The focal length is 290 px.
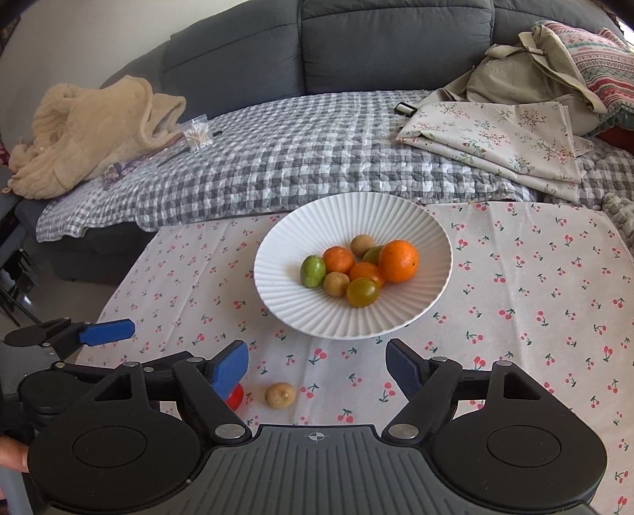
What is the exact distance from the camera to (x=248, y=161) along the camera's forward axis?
49.7cm

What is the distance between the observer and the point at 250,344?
1.037ft

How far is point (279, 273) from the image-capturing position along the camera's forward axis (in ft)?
1.09

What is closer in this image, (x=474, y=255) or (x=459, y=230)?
(x=474, y=255)

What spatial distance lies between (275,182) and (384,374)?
342 mm

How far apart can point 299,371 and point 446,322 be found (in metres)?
0.16

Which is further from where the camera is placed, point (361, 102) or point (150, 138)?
point (150, 138)

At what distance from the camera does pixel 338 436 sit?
0.06 m

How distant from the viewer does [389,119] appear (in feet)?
1.76

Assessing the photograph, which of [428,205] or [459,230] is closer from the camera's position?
[459,230]

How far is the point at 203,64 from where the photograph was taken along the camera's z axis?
32.16 inches

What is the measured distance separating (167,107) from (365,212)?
0.91 m

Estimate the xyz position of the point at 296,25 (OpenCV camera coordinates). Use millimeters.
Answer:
(-69, -807, 705)

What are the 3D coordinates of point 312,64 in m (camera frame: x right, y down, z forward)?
(-0.017, -0.647, 0.748)

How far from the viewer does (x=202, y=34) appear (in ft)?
2.57

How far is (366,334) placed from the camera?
0.804ft

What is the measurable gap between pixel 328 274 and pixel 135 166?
866 millimetres
